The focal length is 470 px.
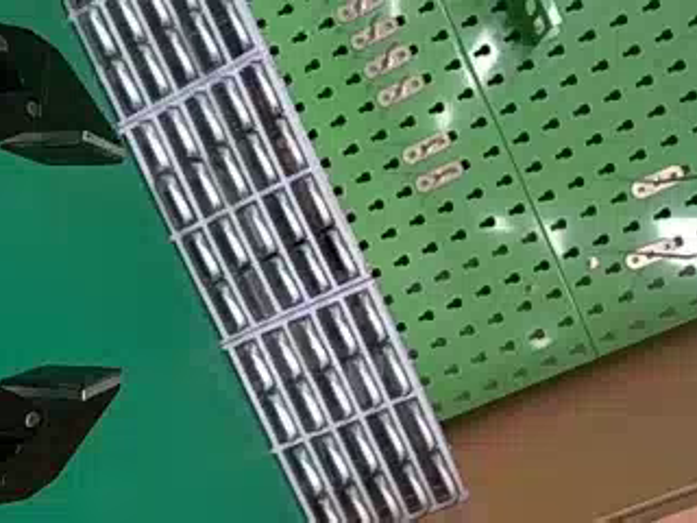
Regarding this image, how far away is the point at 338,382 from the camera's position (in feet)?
2.091

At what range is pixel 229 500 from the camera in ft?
1.766

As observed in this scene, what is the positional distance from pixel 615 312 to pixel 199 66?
72.7 cm

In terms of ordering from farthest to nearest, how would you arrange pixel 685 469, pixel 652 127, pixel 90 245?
pixel 652 127, pixel 685 469, pixel 90 245

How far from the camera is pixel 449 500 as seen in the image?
2.118ft

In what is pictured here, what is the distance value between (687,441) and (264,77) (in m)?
0.689

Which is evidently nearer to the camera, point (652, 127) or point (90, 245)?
point (90, 245)

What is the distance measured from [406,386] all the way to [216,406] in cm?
24.9

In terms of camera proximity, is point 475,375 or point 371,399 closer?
point 371,399

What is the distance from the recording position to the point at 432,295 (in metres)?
0.782

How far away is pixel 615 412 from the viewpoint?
0.684 metres

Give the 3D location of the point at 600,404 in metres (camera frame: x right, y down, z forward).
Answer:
(0.375, 0.214, 0.719)

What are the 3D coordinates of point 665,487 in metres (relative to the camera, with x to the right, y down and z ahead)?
(0.349, 0.250, 0.533)

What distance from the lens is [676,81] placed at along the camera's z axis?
73.5 cm

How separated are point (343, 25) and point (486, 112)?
26.7 cm

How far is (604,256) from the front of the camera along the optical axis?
0.763 metres

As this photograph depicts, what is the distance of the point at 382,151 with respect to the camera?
76.4 centimetres

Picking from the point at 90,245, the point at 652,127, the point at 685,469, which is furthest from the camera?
the point at 652,127

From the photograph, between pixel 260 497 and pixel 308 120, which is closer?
pixel 260 497

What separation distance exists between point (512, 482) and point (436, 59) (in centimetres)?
63.1

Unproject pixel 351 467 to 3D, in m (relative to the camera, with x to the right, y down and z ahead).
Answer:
(0.003, 0.284, 0.644)

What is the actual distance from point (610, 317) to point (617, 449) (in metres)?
0.230

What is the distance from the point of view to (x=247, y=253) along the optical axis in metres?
0.633
